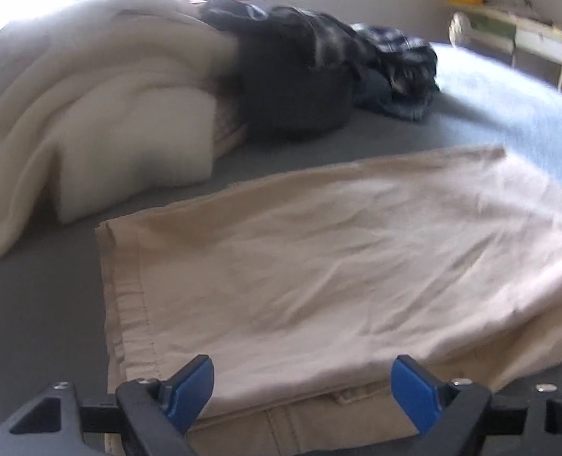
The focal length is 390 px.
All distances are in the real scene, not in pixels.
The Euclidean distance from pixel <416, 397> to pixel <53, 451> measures 9.9 cm.
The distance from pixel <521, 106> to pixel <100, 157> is 68.3 cm.
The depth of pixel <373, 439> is 15.2 cm.
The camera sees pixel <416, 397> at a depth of 10.4 cm.
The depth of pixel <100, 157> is 30.6 cm.
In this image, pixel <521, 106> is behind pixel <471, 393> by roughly 51.5 cm.
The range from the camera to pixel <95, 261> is 27.1 cm.
